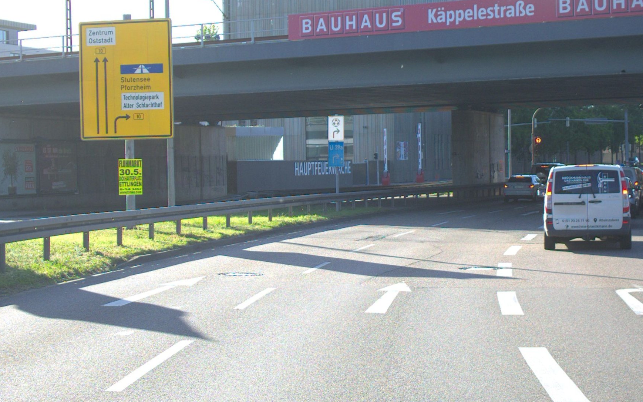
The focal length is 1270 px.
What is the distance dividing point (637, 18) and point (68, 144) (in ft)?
109

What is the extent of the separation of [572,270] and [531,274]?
4.66ft

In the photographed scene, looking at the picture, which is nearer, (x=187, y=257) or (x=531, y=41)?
(x=187, y=257)

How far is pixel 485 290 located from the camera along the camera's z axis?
63.3 ft

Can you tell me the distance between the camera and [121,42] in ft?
106

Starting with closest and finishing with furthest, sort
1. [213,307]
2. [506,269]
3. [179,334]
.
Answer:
1. [179,334]
2. [213,307]
3. [506,269]

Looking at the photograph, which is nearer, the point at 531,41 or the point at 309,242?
the point at 309,242

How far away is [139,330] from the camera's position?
44.4 feet

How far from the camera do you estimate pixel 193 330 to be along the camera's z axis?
13.7 metres

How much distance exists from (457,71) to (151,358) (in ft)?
128

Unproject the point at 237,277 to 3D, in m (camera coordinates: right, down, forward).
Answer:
(-1.40, 1.27, 21.21)

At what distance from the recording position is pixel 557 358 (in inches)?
465

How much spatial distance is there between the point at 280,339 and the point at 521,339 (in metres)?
2.53

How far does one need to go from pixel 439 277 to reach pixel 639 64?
2636 centimetres

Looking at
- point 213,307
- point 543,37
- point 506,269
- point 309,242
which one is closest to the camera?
point 213,307

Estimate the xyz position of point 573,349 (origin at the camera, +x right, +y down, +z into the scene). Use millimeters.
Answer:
(2473, 1446, 12435)

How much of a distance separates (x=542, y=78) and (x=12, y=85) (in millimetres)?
26301

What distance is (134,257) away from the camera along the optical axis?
77.4 feet

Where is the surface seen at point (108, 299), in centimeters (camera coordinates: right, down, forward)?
(-284, 130, 1686)

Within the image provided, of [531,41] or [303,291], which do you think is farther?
[531,41]

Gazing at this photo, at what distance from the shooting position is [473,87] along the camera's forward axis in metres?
49.3

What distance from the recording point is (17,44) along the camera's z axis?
188 ft

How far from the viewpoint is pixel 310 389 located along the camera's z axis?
9.84 m
